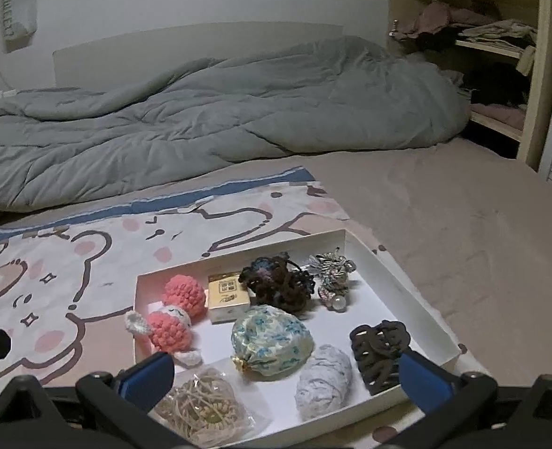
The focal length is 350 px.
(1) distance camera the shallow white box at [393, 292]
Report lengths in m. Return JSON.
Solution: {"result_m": 0.417}
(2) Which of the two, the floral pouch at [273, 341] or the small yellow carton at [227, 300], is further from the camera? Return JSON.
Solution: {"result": "small yellow carton"}
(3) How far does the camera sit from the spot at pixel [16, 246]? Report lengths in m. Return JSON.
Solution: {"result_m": 0.584}
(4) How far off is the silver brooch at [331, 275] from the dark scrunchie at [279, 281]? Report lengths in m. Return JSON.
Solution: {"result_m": 0.071}
